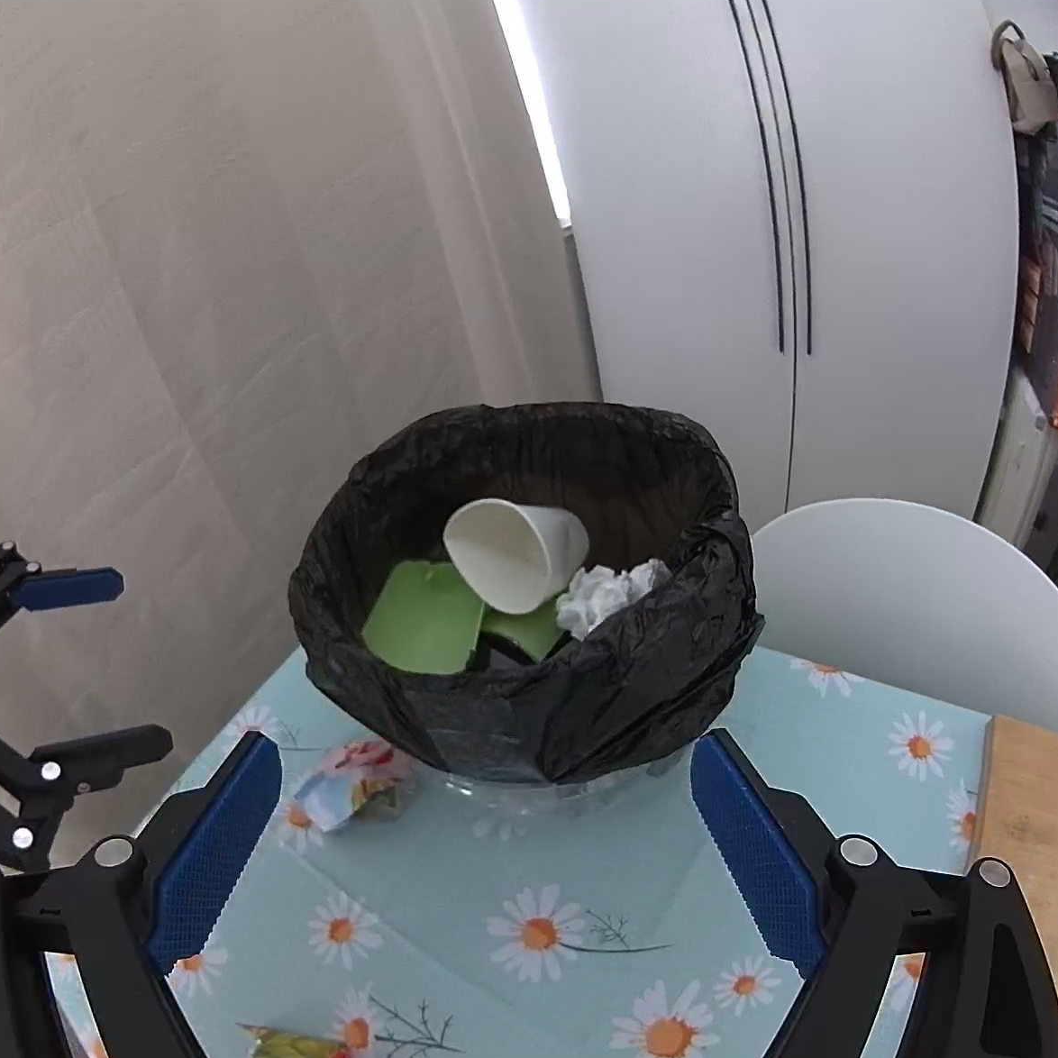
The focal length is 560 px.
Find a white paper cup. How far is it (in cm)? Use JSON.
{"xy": [517, 554], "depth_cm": 35.1}
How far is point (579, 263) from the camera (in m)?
1.13
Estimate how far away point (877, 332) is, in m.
0.82
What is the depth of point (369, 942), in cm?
30.4
